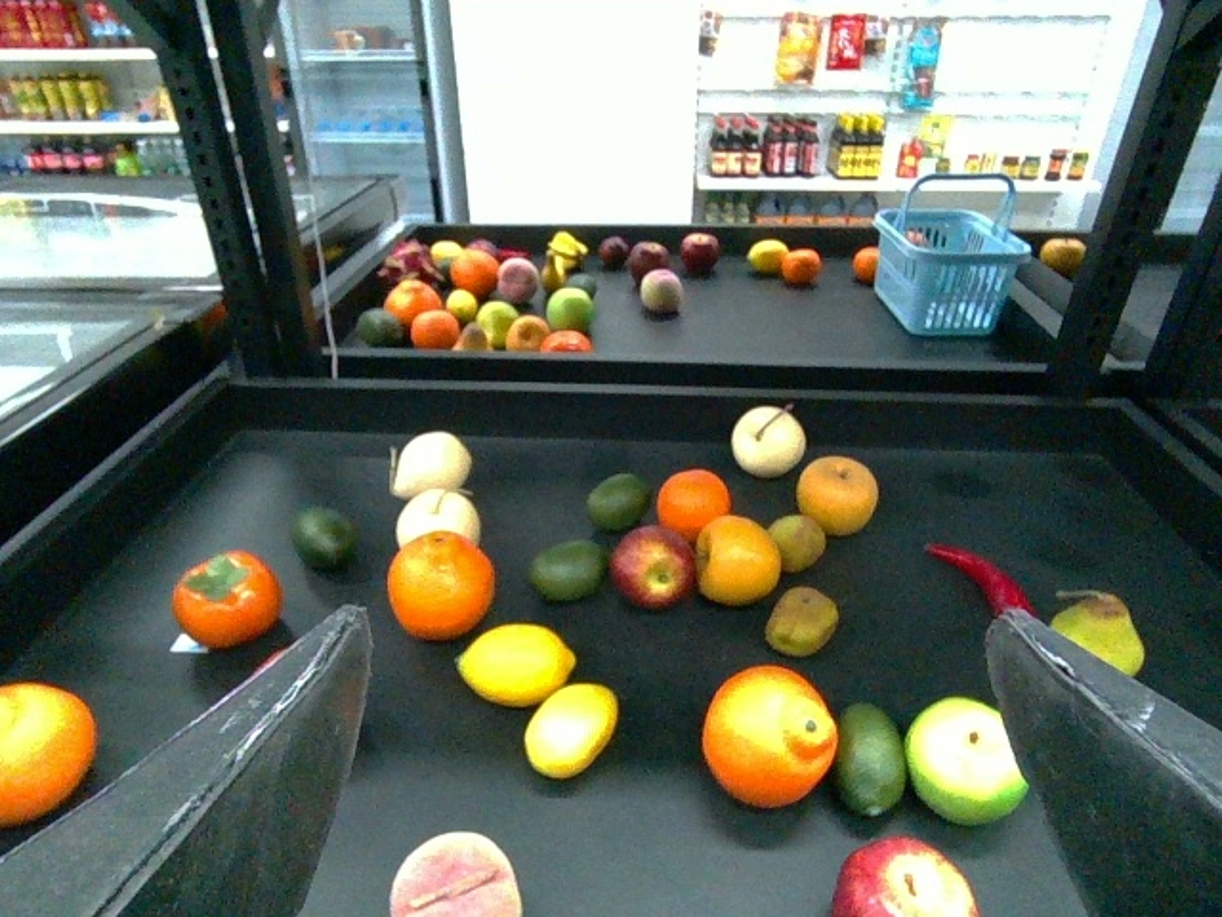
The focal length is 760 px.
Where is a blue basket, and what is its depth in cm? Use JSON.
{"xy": [948, 270], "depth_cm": 138.3}
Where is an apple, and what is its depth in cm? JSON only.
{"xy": [653, 564], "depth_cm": 71.9}
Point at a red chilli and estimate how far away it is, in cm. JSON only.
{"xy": [976, 574], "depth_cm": 76.8}
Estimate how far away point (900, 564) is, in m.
0.799
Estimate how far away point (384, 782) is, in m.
0.584
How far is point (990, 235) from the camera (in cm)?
148.8
